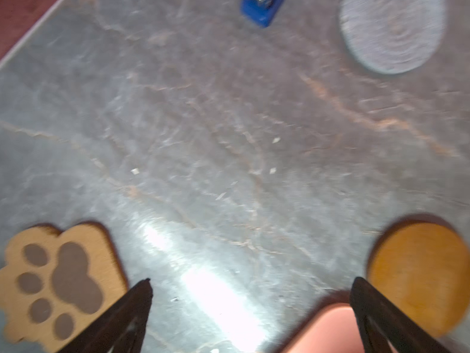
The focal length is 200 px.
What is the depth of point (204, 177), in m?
0.205
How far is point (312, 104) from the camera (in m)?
0.207
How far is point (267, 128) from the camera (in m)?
0.206
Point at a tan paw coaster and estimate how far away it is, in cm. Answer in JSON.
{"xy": [60, 281], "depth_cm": 19.6}
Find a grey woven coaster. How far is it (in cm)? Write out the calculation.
Position in the image: (392, 27)
Endpoints: (343, 35), (443, 35)
Size in pixels = 443 − 343 = 100 px
Physical size ≈ 10.2 cm
Distance = focal length × physical size ÷ size in pixels = 200 × 10.2 ÷ 100 = 20.4 cm
